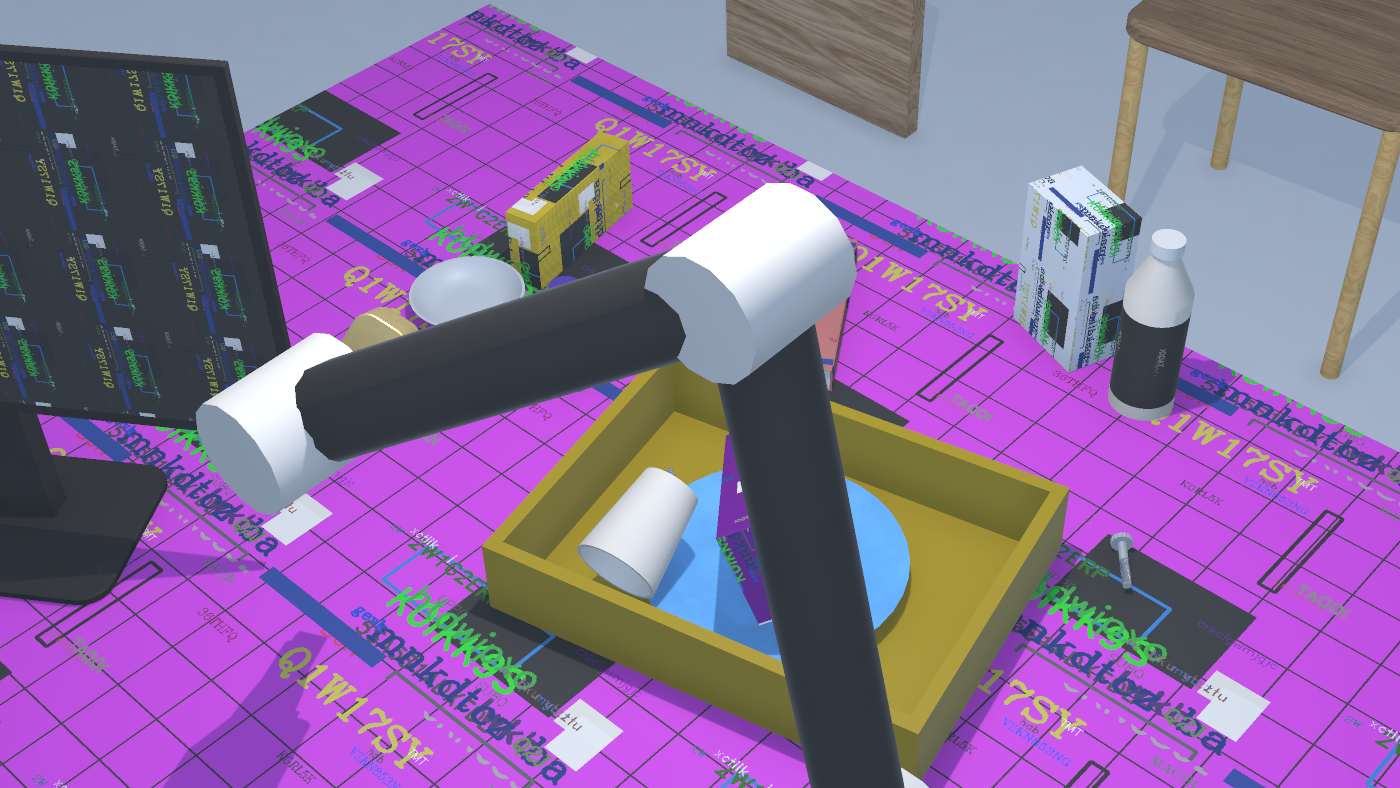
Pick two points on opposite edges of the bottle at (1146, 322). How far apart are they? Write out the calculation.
True size ≈ 6.0 cm
Opposite edges: (1120, 318), (1187, 330)
Apparent size = √((1187 - 1120)² + (330 - 318)²) = 68 px
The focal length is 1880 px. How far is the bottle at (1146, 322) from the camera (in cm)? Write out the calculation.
Distance from the camera = focal length × true size / apparent size = 1880 × 6.0 / 68 = 165.9 cm
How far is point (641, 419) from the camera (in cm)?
172.8
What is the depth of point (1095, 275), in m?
1.748
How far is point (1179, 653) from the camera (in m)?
1.555
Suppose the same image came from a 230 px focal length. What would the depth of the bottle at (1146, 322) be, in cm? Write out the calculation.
Distance from the camera = focal length × true size / apparent size = 230 × 6.0 / 68 = 20.3 cm
